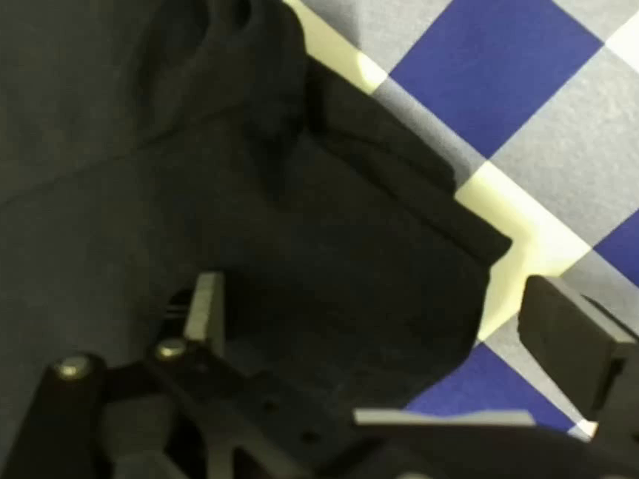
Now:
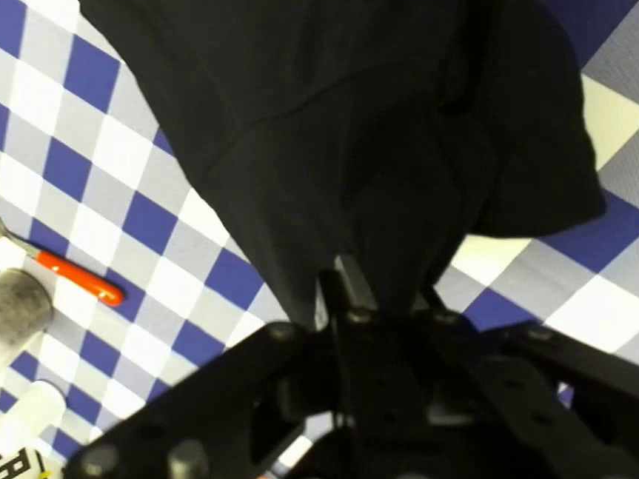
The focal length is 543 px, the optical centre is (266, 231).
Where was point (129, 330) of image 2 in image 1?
out of view
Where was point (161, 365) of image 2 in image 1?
out of view
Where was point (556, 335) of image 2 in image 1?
on the gripper
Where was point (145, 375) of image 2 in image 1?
out of view
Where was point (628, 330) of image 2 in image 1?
out of view
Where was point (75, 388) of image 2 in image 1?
out of view
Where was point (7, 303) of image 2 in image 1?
out of view
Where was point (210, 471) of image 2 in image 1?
on the gripper
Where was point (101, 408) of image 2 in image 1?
out of view
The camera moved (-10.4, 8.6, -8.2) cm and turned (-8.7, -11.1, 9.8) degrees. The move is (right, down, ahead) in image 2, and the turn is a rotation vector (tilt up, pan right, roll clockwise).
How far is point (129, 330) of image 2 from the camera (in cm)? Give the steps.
Same point in image 1: out of view, so can't triangulate
Estimated depth ≈ 52.2 cm
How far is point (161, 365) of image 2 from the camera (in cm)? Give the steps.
Same point in image 1: out of view, so can't triangulate
Estimated depth ≈ 52.5 cm
